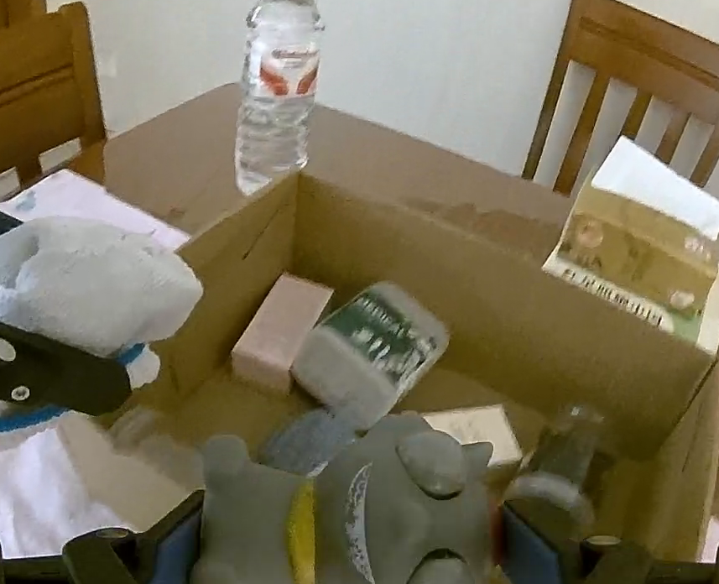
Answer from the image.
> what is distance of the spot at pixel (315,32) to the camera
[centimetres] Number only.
49
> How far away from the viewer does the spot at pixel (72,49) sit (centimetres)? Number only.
61
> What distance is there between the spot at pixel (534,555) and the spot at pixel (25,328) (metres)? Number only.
0.13
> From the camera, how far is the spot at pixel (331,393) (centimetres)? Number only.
35
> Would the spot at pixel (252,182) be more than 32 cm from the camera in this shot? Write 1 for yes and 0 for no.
1
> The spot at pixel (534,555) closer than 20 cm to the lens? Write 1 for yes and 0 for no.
1
